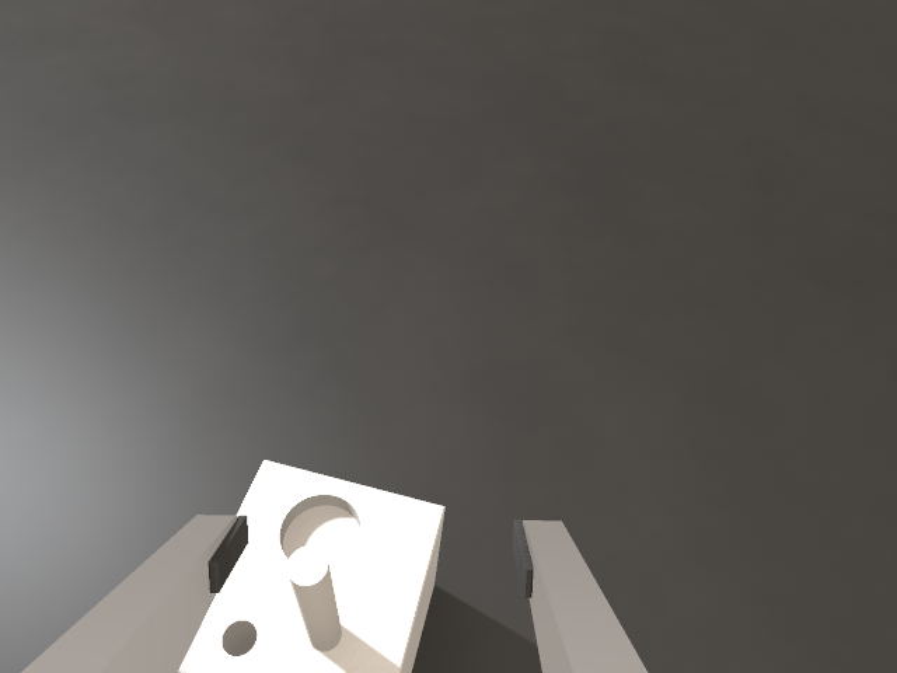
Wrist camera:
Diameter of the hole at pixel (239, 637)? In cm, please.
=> 1.0
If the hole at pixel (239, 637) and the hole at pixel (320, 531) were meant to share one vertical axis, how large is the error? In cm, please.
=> 3.7
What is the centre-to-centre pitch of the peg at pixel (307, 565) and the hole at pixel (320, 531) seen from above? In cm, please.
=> 3.1
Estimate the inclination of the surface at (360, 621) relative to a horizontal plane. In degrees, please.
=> 0
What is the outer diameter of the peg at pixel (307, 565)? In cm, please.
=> 0.9
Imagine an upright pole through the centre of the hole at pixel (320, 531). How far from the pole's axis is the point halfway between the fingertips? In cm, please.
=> 4.4
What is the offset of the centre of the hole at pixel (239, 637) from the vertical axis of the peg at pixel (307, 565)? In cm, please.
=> 2.4
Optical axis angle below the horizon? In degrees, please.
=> 49
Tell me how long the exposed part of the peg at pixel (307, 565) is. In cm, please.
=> 5.1
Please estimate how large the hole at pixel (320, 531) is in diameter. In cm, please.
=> 2.5
